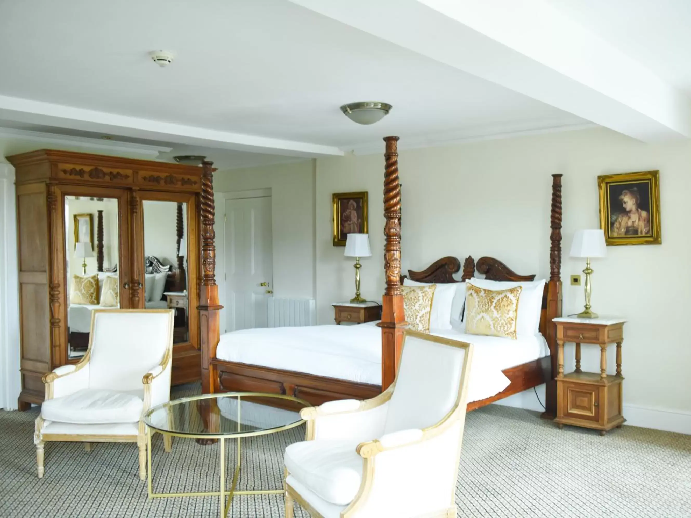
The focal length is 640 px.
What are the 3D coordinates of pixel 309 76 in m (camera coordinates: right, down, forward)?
(-0.21, -1.07, 3.78)

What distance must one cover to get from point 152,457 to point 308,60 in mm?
2676

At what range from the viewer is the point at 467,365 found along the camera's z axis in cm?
269

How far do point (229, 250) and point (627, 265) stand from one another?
4.91m

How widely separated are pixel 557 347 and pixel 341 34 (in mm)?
3112

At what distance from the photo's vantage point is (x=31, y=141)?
5773 millimetres

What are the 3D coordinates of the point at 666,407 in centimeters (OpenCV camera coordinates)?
(238, 110, 472)

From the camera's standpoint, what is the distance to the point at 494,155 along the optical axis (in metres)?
5.55

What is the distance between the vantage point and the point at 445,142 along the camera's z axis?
582 centimetres

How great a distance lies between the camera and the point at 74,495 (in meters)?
3.63

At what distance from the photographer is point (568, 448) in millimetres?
4302

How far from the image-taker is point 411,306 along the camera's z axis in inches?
208

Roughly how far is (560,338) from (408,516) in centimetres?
264

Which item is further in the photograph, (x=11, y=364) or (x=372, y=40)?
(x=11, y=364)

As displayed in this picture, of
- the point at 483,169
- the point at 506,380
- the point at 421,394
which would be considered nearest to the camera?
the point at 421,394

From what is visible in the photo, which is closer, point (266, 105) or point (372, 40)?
point (372, 40)

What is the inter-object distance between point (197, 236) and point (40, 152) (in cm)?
161

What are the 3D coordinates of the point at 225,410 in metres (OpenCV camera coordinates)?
(-0.68, 0.85, 3.63)

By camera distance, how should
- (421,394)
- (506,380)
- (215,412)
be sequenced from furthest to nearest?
(506,380)
(215,412)
(421,394)

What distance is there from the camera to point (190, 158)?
7245 mm

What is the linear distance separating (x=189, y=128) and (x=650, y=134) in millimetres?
3488

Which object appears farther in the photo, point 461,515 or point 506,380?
point 506,380

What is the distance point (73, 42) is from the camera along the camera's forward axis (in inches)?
125
